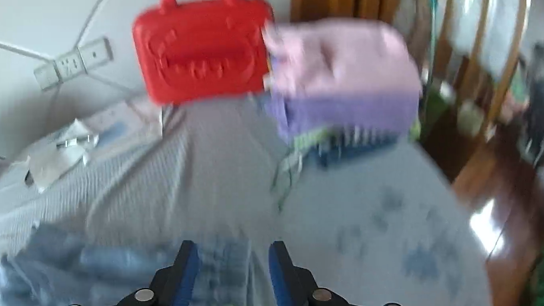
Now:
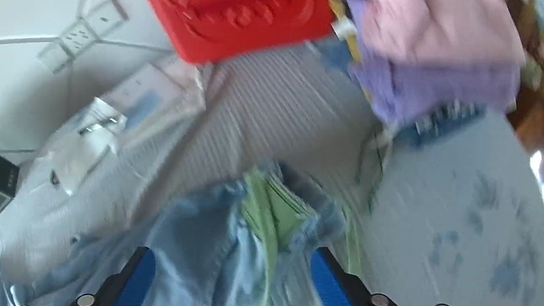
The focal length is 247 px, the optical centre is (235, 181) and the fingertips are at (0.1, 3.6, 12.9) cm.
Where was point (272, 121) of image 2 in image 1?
[212, 150]
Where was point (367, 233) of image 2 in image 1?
[276, 229]
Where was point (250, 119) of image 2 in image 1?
[196, 148]
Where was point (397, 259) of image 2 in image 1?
[303, 250]
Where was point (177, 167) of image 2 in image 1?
[135, 178]
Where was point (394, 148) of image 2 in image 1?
[303, 168]
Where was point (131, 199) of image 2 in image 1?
[94, 198]
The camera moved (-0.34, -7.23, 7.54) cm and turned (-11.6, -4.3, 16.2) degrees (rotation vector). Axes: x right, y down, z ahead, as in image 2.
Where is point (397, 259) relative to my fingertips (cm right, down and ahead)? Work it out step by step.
Match in image 1: (303, 250)
Lens distortion: too large to triangulate
Depth by eye ~ 19.6 cm
Right of the camera ~ 16.0 cm
Down from the camera ~ 7.7 cm
Offset = (right, down, depth) - fingertips = (16.0, 7.7, 19.6) - (0.1, 3.6, 12.9) = (15.9, 4.1, 6.7) cm
Is that point where the fingertips would close? no
